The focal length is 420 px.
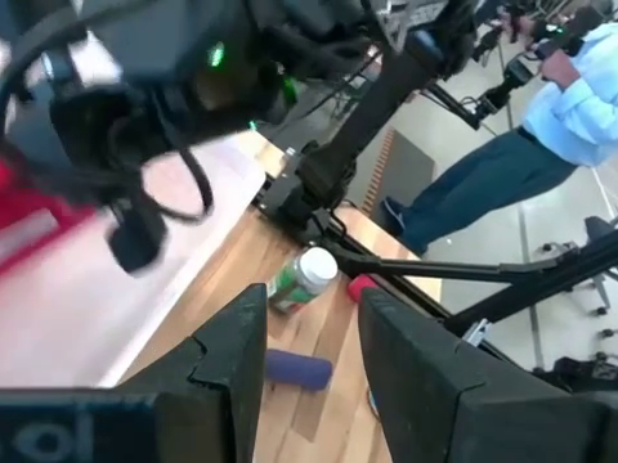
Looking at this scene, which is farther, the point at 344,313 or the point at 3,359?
the point at 344,313

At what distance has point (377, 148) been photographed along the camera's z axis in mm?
2931

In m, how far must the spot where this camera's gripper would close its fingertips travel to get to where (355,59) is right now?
0.187

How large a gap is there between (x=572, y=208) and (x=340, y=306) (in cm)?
424.9

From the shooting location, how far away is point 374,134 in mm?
572

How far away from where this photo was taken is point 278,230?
0.740 m

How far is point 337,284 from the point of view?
0.745 metres

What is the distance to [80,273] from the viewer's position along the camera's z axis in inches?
19.24

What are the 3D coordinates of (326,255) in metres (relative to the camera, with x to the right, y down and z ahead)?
(0.024, 0.034, 0.597)

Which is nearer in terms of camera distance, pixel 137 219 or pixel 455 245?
pixel 137 219

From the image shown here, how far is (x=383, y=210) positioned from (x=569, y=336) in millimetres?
1558

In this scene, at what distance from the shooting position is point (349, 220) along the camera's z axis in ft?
2.832

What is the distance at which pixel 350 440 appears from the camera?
0.582 metres

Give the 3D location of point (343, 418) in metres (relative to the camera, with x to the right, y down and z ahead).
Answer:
(0.048, 0.268, 0.596)

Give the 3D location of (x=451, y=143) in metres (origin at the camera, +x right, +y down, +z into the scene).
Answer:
(1.234, -0.768, 3.724)

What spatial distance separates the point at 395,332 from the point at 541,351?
2932mm

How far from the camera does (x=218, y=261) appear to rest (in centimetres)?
63.0

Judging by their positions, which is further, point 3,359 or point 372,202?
point 372,202

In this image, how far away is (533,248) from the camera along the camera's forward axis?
3.255 meters

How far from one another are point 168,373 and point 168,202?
1.382 feet

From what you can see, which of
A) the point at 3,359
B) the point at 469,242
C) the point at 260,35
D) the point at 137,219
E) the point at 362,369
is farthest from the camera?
the point at 469,242

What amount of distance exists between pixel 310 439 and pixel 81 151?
47.4cm

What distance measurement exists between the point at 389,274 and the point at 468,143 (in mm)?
3544

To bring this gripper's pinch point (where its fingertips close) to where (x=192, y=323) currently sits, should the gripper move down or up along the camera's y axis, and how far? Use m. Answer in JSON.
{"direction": "down", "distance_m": 0.103}

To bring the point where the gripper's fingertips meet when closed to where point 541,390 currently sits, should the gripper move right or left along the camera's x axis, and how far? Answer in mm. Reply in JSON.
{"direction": "right", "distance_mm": 30}

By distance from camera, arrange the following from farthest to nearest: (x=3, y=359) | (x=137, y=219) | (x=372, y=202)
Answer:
(x=372, y=202) > (x=3, y=359) > (x=137, y=219)

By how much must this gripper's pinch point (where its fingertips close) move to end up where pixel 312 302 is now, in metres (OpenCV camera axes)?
(0.002, 0.098, 0.578)
